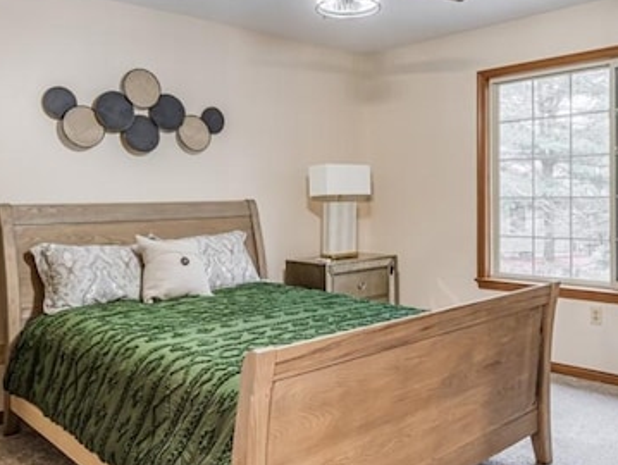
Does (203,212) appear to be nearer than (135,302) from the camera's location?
No

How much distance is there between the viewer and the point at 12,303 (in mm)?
3392

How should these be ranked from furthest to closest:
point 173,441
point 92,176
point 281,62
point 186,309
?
point 281,62 > point 92,176 > point 186,309 > point 173,441

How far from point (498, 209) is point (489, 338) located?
90.4 inches

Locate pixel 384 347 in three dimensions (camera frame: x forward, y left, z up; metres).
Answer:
(2.06, -0.26, -0.38)

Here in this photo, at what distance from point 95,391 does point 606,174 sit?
11.1 feet

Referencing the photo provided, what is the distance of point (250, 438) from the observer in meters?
1.70

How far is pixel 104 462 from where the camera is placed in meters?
2.42

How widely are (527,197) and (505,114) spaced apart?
2.15 ft

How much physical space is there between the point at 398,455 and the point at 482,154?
297cm

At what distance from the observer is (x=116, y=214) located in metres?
3.92

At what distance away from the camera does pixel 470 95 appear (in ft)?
15.3

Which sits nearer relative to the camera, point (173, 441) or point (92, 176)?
point (173, 441)

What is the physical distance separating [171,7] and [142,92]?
0.61 metres

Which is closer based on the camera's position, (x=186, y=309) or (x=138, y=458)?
(x=138, y=458)

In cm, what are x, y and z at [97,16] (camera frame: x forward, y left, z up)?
(390, 135, 138)

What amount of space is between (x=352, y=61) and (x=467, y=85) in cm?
116

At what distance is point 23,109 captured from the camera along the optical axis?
367 centimetres

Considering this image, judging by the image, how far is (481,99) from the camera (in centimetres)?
458

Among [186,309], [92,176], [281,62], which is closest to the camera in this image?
[186,309]

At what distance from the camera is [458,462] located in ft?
8.06

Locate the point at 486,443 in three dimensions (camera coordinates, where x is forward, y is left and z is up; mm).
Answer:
(2586, -748, -882)

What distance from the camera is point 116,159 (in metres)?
4.03
